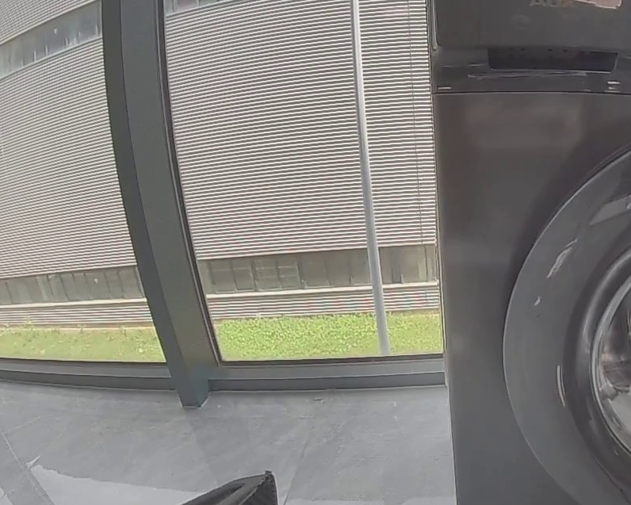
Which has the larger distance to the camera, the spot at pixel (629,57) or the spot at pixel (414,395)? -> spot at pixel (414,395)
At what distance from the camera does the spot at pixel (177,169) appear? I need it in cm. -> 118.5
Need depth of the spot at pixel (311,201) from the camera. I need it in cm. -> 111.4
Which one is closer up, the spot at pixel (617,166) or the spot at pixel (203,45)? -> spot at pixel (617,166)
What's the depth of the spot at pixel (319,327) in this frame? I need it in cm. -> 122.3
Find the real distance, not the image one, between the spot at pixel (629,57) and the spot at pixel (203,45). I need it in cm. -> 105.8
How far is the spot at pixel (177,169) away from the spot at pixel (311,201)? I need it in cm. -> 39.5
